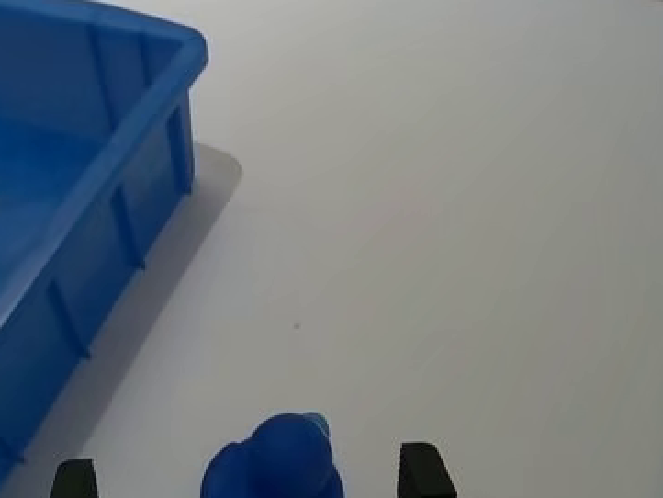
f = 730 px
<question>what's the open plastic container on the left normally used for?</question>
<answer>holding or sorting items</answer>
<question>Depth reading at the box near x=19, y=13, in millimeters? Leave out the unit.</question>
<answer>296</answer>
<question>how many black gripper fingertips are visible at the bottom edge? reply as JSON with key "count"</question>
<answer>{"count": 2}</answer>
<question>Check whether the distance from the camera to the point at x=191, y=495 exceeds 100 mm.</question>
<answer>yep</answer>
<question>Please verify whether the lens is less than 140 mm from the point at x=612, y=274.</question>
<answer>nope</answer>
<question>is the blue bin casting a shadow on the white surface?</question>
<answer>yes, along its right side</answer>
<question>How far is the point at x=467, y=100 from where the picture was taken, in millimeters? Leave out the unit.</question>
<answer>387</answer>
